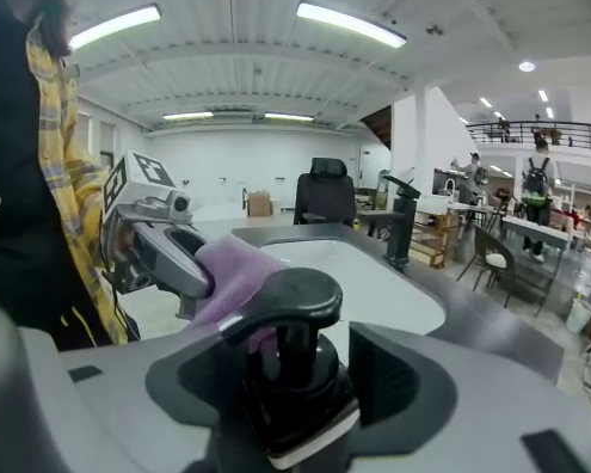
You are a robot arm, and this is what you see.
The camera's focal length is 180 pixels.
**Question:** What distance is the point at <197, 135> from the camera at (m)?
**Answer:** ~4.760 metres

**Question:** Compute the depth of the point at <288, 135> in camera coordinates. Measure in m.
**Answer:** ~5.172 metres

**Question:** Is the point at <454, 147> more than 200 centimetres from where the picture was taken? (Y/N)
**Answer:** Y

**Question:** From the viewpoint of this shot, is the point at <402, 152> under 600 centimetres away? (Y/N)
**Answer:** Y

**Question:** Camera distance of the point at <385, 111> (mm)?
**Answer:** ~3366 millimetres

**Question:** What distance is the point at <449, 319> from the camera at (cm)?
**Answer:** ~21.3 centimetres

